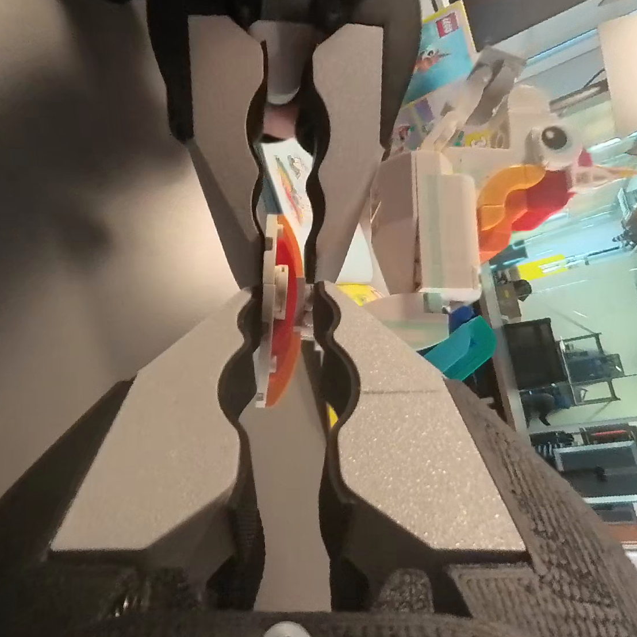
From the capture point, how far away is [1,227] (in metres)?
0.139

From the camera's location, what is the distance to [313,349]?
31.4 cm

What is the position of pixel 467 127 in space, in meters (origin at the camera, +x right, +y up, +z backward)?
(0.055, 0.072, -0.181)

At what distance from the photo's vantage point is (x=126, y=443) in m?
0.078

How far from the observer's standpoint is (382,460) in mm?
77

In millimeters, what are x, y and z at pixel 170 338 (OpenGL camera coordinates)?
(-63, -9, -193)

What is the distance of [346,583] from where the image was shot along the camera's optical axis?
0.800 ft

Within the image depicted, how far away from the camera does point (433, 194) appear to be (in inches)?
6.11

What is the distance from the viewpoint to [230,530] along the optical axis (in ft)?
0.230

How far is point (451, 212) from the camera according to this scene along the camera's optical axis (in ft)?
0.507

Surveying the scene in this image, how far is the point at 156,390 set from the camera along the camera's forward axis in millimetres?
90
